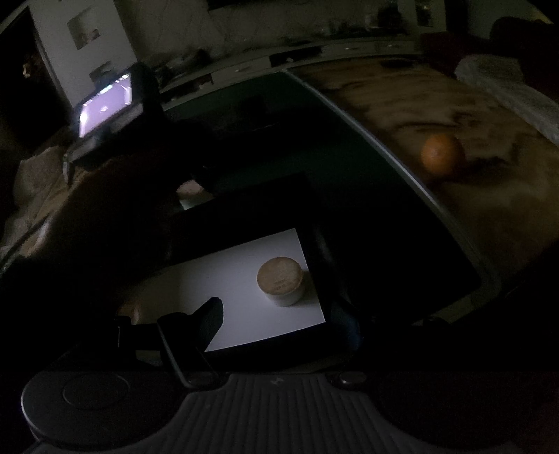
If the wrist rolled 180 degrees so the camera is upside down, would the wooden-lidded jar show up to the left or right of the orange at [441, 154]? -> right
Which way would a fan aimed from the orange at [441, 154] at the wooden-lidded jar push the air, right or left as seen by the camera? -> left
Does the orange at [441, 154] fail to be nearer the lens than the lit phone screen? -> yes
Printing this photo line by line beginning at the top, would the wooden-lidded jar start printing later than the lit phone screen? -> yes
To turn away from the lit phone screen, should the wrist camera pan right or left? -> right
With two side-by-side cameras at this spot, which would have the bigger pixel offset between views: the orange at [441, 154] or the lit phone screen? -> the lit phone screen
